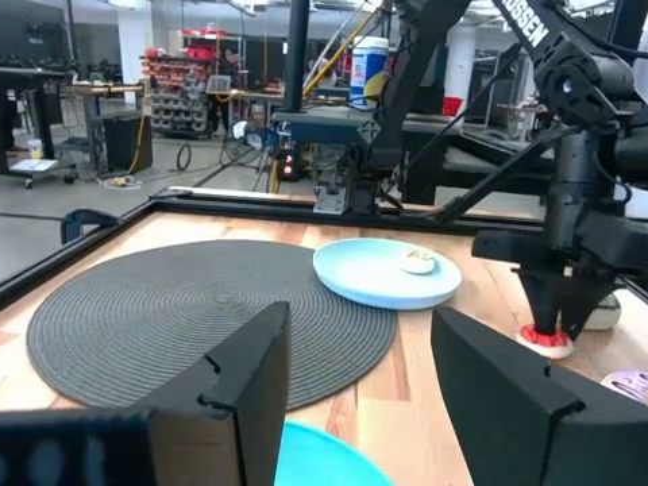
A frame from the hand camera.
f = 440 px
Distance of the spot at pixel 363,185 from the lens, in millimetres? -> 719 mm
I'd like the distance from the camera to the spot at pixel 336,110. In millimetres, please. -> 771 mm
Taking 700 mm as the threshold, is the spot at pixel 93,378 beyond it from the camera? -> nope
